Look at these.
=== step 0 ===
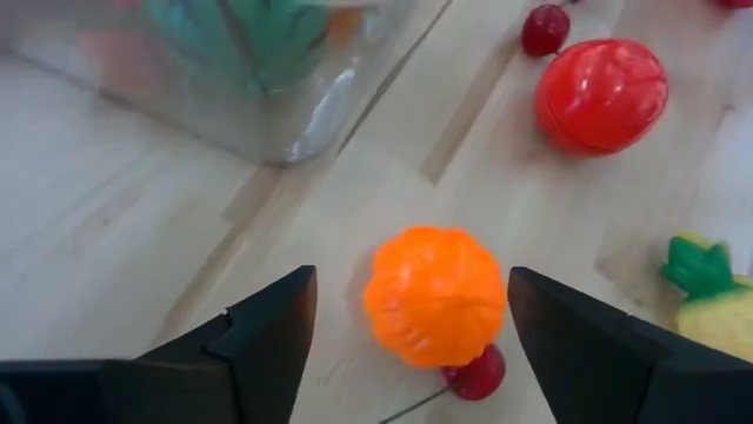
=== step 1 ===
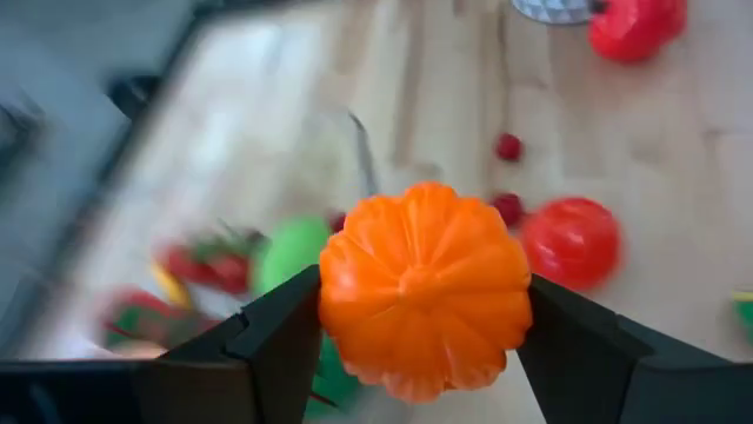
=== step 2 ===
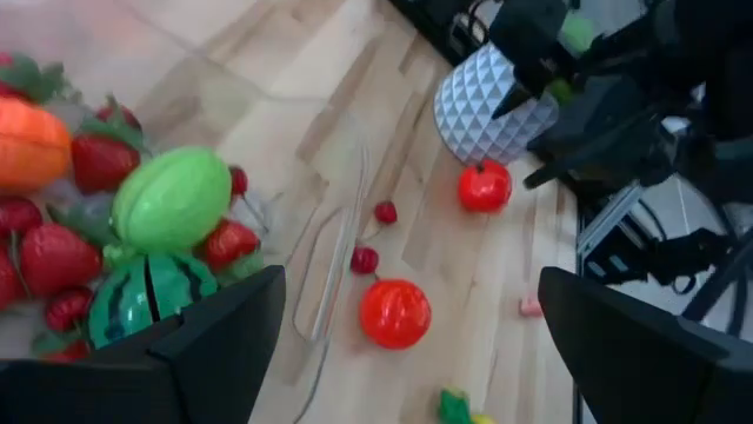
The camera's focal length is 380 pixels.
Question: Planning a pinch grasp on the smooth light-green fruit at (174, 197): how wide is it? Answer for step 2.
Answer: 49 millimeters

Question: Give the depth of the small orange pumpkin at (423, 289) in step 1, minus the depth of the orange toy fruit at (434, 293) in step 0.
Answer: -48 millimeters

